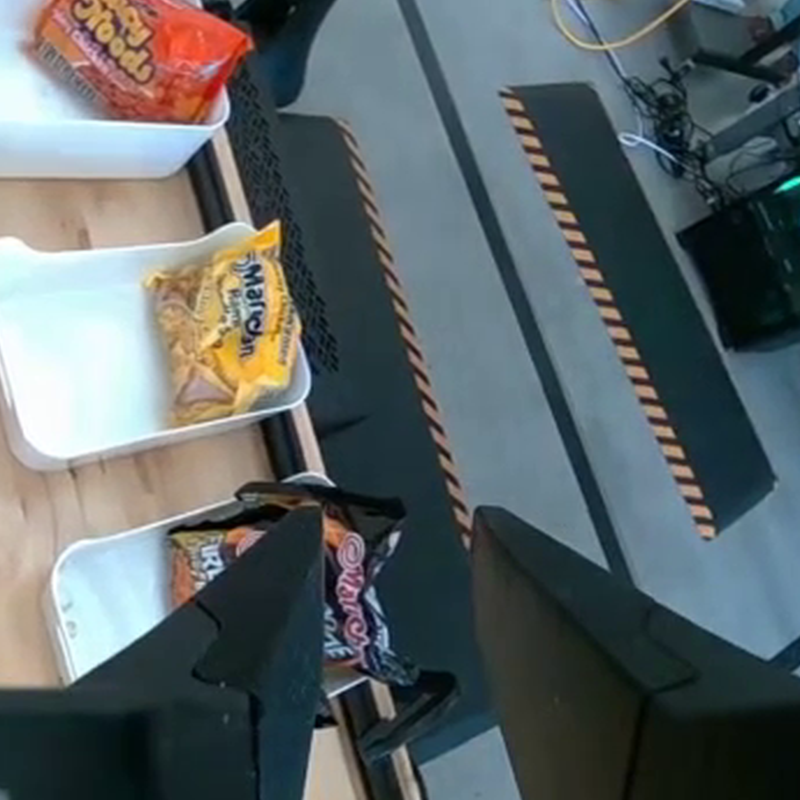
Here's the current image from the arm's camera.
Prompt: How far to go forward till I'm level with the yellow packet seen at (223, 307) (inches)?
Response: Close to 15.7 inches.

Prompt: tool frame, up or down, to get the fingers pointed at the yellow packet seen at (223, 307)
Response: It's down.

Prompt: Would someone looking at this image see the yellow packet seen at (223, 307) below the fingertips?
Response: No.

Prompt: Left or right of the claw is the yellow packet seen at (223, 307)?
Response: Going by the photo, left.

